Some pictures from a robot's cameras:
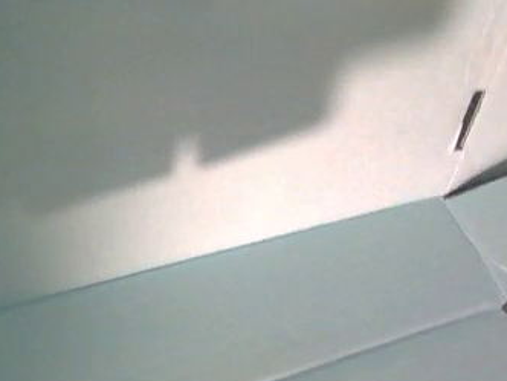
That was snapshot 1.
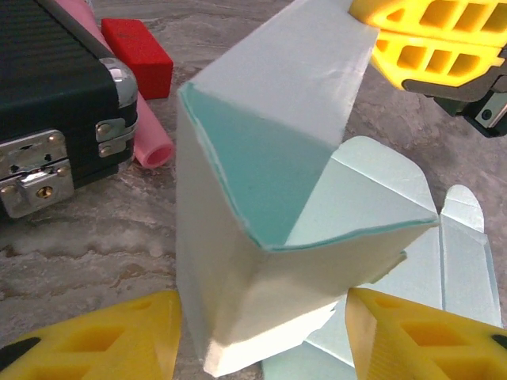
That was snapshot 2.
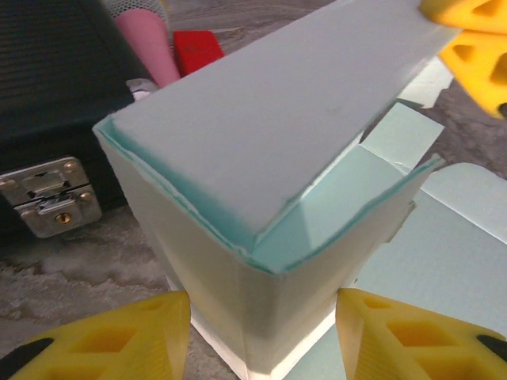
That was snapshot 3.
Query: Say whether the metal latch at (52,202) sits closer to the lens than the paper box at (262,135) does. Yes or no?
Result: No.
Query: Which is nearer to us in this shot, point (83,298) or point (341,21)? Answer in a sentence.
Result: Point (341,21) is nearer the lens.
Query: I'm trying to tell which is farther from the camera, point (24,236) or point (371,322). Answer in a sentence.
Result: Point (24,236) is more distant.
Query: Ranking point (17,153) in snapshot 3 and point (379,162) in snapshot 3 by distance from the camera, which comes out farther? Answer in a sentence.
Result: Point (379,162) in snapshot 3 is more distant.
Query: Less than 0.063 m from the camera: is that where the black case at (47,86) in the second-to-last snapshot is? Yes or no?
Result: No.
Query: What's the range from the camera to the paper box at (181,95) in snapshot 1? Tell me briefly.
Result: Roughly 0.130 m.
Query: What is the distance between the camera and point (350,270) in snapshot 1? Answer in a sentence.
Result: Its depth is about 0.178 m.
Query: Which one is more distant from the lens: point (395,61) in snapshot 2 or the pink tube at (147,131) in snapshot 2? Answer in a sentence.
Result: The more distant is the pink tube at (147,131) in snapshot 2.
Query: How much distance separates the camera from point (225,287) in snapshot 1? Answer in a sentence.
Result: It's 0.163 m away.
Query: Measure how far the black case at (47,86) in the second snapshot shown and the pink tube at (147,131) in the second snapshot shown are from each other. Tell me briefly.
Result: 0.064 m
